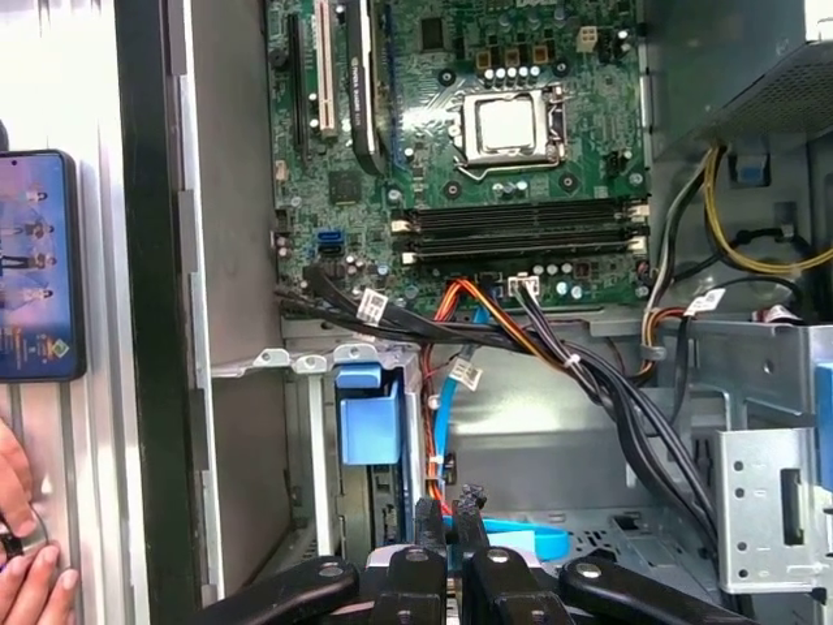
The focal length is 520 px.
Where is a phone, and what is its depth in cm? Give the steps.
Location: (39, 261)
Endpoints: (42, 150), (42, 380)
Size in pixels = 380 − 150 = 230 px
True size ≈ 16.5 cm
Depth = focal length × true size ÷ size in pixels = 520 × 16.5 ÷ 230 = 37.3 cm
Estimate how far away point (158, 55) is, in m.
0.190
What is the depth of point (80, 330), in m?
0.372
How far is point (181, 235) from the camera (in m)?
0.195
